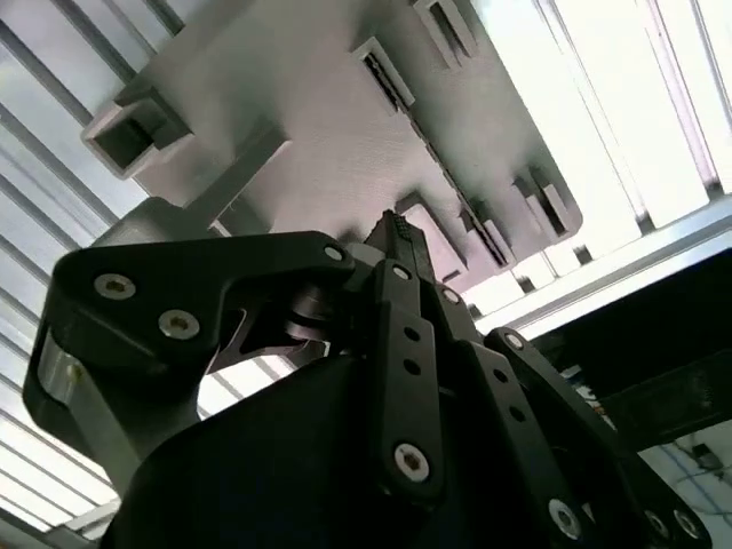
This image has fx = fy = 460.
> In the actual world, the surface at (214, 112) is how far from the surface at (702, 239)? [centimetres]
approximately 30.1 cm
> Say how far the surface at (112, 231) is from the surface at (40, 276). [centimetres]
approximately 24.4 cm
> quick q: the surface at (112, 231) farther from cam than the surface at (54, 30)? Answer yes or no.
no
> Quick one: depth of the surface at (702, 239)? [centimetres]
approximately 27.7 cm
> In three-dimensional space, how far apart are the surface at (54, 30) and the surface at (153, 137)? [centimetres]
approximately 7.8 cm
